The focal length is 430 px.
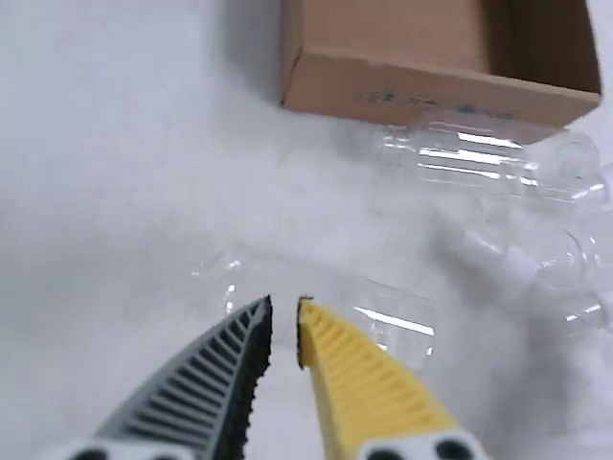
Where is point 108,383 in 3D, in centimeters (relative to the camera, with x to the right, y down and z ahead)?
(-8.3, 6.4, 18.1)

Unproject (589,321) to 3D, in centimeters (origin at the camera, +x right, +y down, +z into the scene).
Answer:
(16.0, 5.1, 24.7)

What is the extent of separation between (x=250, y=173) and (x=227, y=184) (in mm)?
13

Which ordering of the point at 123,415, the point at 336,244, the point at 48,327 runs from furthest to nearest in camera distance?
1. the point at 336,244
2. the point at 48,327
3. the point at 123,415

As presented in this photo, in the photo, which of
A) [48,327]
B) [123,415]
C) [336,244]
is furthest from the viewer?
[336,244]

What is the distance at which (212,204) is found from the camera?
0.688 ft

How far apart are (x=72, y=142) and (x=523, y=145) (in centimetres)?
24.9

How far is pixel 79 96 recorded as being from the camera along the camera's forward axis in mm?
208

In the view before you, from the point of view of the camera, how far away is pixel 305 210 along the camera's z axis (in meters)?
0.22

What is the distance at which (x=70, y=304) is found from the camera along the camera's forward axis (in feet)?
0.61

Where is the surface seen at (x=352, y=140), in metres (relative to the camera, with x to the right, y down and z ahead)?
(0.025, -0.050, 0.237)

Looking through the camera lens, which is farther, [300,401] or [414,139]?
[414,139]

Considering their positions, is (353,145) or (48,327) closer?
(48,327)

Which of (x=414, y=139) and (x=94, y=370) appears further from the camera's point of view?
(x=414, y=139)

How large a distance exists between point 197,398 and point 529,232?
0.22m

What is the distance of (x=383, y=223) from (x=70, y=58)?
0.18m

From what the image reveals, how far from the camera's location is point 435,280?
0.748 ft

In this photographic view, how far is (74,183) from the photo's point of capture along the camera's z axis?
0.648 ft

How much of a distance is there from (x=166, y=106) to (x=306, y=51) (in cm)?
7.7

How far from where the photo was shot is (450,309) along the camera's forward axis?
0.742 feet

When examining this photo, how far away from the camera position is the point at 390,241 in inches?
8.94

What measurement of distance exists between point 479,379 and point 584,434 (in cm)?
6.9

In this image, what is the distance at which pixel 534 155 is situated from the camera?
264 millimetres
